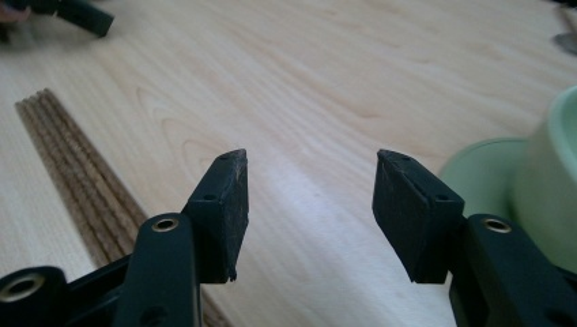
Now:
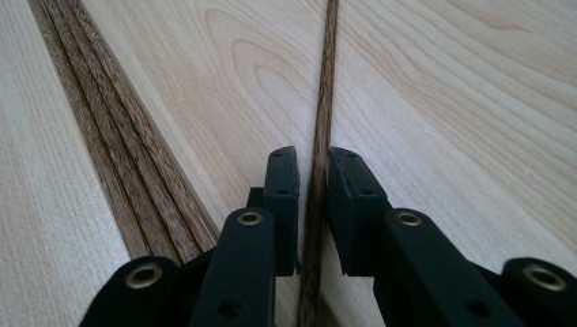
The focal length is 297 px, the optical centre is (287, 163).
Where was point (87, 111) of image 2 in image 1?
[77, 205]
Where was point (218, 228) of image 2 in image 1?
hidden
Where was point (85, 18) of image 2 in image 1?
[68, 135]
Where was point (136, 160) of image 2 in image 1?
[116, 237]
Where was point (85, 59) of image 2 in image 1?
[71, 166]
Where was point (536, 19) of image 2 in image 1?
[389, 109]
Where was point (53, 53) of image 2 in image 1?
[46, 163]
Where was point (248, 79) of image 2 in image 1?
[195, 170]
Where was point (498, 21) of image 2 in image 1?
[365, 112]
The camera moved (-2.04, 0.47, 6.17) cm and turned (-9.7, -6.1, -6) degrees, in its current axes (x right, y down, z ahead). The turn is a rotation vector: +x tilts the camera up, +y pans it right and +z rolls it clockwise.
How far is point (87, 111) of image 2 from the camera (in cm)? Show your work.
Match in image 1: (77, 205)
Lens distortion: small
Corrected for the turn = (77, 205) rotated by (9.7, 6.1, 6) degrees = (121, 134)
Shift in x = 121 - 87 = 34 px
Pixels from centre = 121 - 287 = -166 px
Depth = (focal length * move right - pixels from centre * move ahead) / shift = (297 * (-2.04) - (-166) * 6.17) / 34 = (-605.88 - (-1024.22)) / 34 = 418.34 / 34 = 12.3 cm
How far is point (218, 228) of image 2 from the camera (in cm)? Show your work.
Match in image 1: hidden, so can't triangulate
Depth ≈ 10.6 cm
